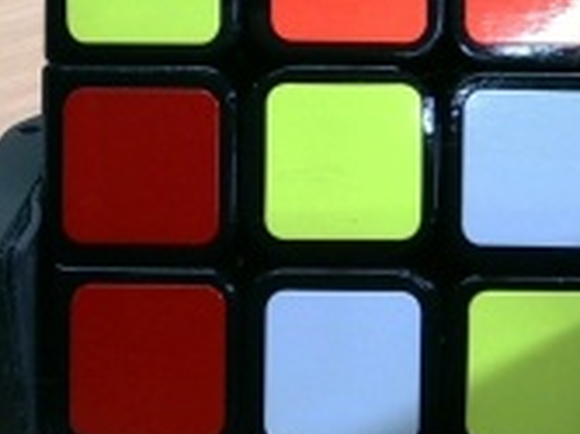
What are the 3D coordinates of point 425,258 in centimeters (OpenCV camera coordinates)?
(1.4, 0.4, 8.3)

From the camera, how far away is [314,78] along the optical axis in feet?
0.266

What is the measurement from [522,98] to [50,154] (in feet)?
0.169

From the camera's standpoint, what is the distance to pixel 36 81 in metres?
0.264

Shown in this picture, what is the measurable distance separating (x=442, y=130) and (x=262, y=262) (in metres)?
0.024

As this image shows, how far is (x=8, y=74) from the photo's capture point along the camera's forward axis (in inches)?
10.25

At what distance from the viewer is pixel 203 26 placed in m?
0.080

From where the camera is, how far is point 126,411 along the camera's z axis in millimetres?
84

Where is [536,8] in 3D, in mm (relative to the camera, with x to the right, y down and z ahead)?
(26, -23, 82)

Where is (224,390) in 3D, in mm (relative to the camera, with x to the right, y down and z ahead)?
(-7, 19, 84)

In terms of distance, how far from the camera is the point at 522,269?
8.4 centimetres

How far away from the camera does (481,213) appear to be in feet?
0.271

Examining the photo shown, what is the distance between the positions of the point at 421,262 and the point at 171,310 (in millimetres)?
27

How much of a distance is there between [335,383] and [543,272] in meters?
0.025

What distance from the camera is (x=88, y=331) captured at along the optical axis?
0.270 ft

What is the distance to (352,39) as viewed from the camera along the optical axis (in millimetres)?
81

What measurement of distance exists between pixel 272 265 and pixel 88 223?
0.021 metres

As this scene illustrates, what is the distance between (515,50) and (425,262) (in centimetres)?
2.5
